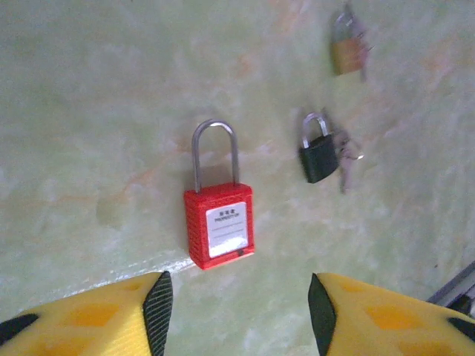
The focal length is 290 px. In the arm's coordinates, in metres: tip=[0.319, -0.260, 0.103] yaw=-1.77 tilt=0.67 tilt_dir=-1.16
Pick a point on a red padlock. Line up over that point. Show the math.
Red padlock: at (219, 227)
Where the gripper would land: (156, 208)
Error right in the picture: about 0.031 m
Error up in the picture: about -0.011 m
Picture right, in the arm's axes = (cos(yaw), sin(yaw)) = (cos(-1.77), sin(-1.77)) = (-0.198, -0.980)
Picture up, in the arm's axes = (-sin(yaw), cos(yaw)) = (0.980, -0.198)
Move = error right * picture right + error up * picture up = 0.031 * (-0.198, -0.980) + (-0.011) * (0.980, -0.198) = (-0.017, -0.028) m
Target = tip + move = (0.319, -0.260) + (-0.017, -0.028) = (0.302, -0.288) m
Distance to move = sqrt((-0.017)^2 + (-0.028)^2) = 0.033 m
Already lined up (within 0.02 m)? 0.033 >= 0.02, so no
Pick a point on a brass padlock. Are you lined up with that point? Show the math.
Brass padlock: at (346, 53)
Where the gripper would land: (156, 208)
Error right in the picture: about 0.145 m
Error up in the picture: about 0.106 m
Picture right, in the arm's axes = (cos(yaw), sin(yaw)) = (cos(-1.77), sin(-1.77)) = (-0.198, -0.980)
Picture up, in the arm's axes = (-sin(yaw), cos(yaw)) = (0.980, -0.198)
Move = error right * picture right + error up * picture up = 0.145 * (-0.198, -0.980) + 0.106 * (0.980, -0.198) = (0.075, -0.163) m
Target = tip + move = (0.319, -0.260) + (0.075, -0.163) = (0.394, -0.423) m
Distance to move = sqrt(0.075^2 + (-0.163)^2) = 0.179 m
Lined up (within 0.02 m)? 0.179 >= 0.02, so no
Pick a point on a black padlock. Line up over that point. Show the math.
Black padlock: at (319, 155)
Where the gripper would land: (156, 208)
Error right in the picture: about 0.120 m
Error up in the picture: about 0.028 m
Picture right, in the arm's axes = (cos(yaw), sin(yaw)) = (cos(-1.77), sin(-1.77)) = (-0.198, -0.980)
Picture up, in the arm's axes = (-sin(yaw), cos(yaw)) = (0.980, -0.198)
Move = error right * picture right + error up * picture up = 0.120 * (-0.198, -0.980) + 0.028 * (0.980, -0.198) = (0.004, -0.123) m
Target = tip + move = (0.319, -0.260) + (0.004, -0.123) = (0.323, -0.383) m
Distance to move = sqrt(0.004^2 + (-0.123)^2) = 0.123 m
Already lined up (within 0.02 m)? 0.123 >= 0.02, so no
